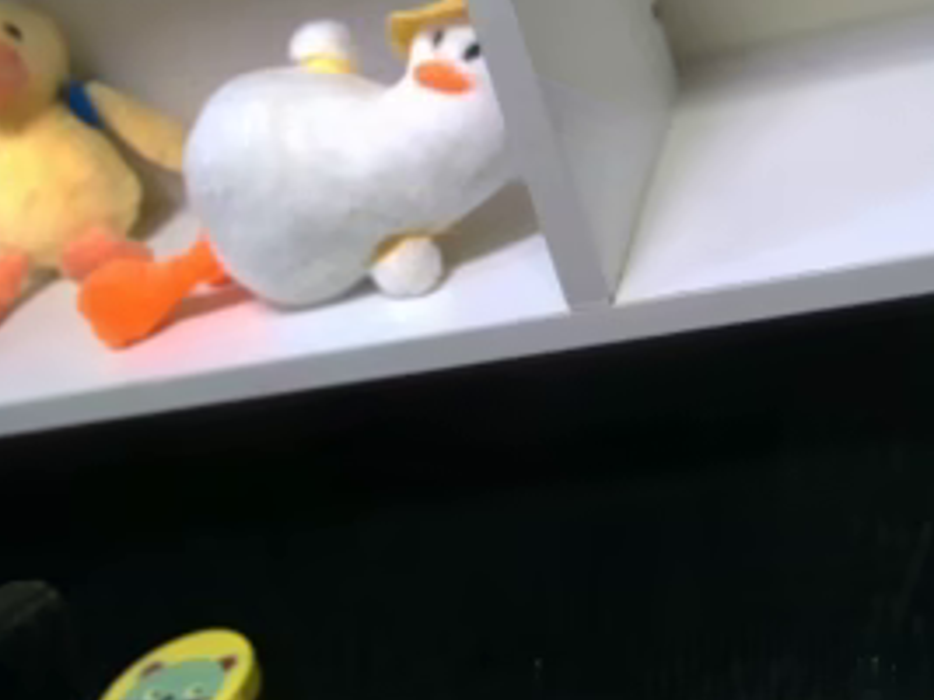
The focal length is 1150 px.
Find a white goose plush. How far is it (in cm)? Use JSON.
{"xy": [334, 166], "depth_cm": 34.2}
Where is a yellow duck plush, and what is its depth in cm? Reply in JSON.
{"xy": [19, 152], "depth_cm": 44.9}
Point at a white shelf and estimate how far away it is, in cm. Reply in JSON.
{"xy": [564, 15], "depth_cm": 33.0}
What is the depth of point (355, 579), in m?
0.387
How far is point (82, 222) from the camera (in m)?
0.455
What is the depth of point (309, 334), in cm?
35.8
